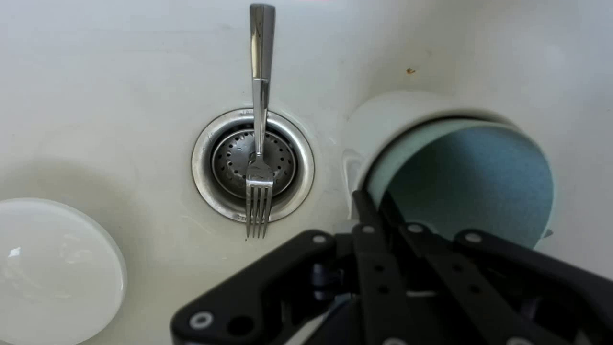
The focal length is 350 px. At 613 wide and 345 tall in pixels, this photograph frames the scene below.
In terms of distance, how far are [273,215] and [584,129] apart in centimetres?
29.8

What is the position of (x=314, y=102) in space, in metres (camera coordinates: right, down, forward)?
(0.004, -0.062, 0.307)

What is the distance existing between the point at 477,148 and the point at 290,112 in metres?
0.164

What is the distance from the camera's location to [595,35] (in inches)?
11.61

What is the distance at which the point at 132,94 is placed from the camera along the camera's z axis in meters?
0.295

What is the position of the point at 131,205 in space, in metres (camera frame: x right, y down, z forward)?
(-0.165, 0.029, 0.327)

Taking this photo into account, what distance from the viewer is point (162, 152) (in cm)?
31.3

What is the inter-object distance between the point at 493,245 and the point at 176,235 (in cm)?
29.6

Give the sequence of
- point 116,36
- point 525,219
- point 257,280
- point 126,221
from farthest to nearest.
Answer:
point 126,221 → point 116,36 → point 525,219 → point 257,280

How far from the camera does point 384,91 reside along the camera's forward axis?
1.002 ft

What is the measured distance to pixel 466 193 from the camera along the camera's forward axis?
204 millimetres

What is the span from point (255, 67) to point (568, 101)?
0.907 feet

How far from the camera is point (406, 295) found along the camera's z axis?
8.8 cm

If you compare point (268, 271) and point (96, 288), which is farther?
point (96, 288)

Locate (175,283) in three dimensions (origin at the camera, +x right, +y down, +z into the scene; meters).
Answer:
(-0.136, 0.111, 0.356)

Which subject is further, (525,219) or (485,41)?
(485,41)

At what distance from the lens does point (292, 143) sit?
0.320m

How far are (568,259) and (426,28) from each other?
0.282 m

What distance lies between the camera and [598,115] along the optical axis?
1.040 feet

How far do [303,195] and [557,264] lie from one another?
0.243 meters

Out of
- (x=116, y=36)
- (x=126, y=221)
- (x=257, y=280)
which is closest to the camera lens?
(x=257, y=280)

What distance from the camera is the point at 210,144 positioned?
31.5cm

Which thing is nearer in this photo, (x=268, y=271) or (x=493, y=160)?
(x=268, y=271)
